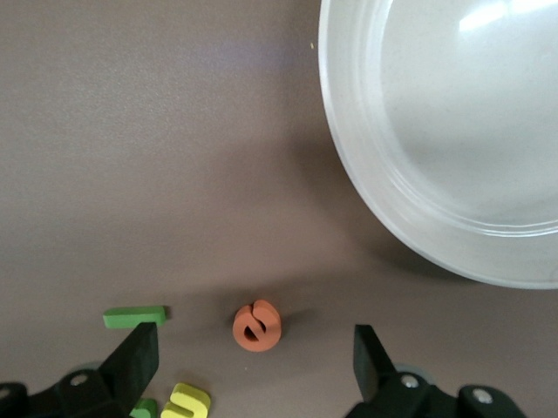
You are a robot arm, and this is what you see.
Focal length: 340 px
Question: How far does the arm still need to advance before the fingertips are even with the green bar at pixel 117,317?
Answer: About 0.015 meters.

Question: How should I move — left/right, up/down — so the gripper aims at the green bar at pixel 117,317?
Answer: Left by 0.076 meters, then up by 0.001 meters.

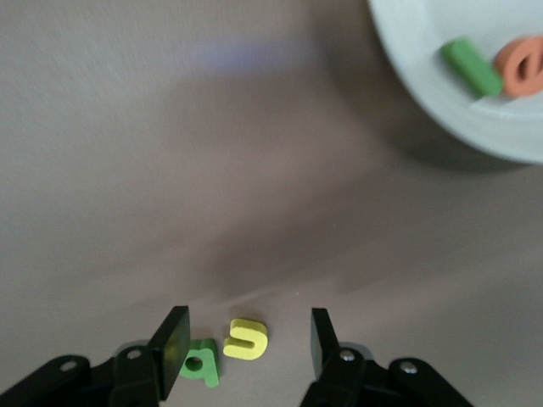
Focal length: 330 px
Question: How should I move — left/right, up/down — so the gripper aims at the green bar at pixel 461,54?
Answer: Right by 0.092 meters, then up by 0.126 meters.

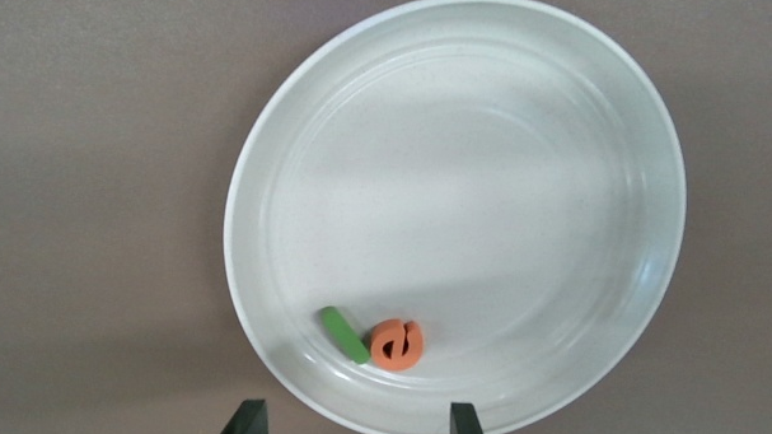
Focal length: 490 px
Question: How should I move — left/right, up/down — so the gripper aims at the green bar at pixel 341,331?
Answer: Left by 0.013 meters, then up by 0.013 meters.

